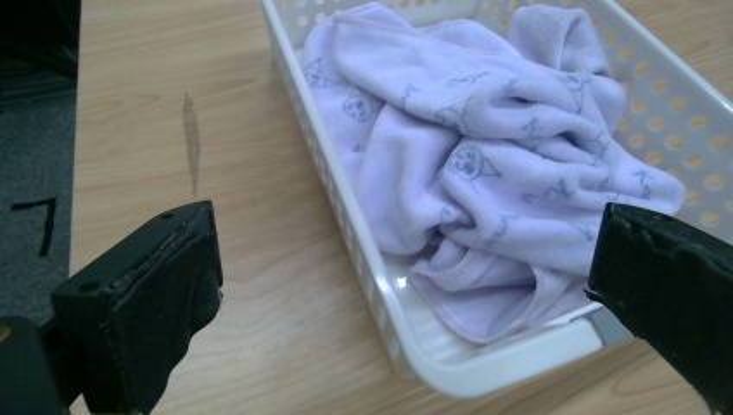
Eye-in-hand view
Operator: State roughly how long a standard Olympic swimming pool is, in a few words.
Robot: About 50 metres long.
Operator: How far is the point at (308,154) from where the picture was taken? Roughly is fine. Don't use digits.
Robot: Two hundred fifty-eight millimetres.
Operator: How far into the scene is the point at (344,113), counting from the camera? Roughly is fine. Don't use digits.
Robot: Two hundred fifty-four millimetres.
Operator: For my depth test, please say which of the basket at pixel (471,374) and the point at (232,140) is the farther object.
Robot: The point at (232,140).
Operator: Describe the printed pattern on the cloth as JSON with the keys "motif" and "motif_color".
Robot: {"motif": "small cartoon-like faces and line drawings", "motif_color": "blue-grey"}
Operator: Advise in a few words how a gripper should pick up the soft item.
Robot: Pinch a raised fold and lift gently.
Operator: Find the distance between the towel at pixel (484,165) and the camera. Roughly is fine. Don't use digits.
Robot: One hundred ninety-seven millimetres.
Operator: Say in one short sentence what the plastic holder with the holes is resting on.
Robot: It is resting on a light wood-grain tabletop.
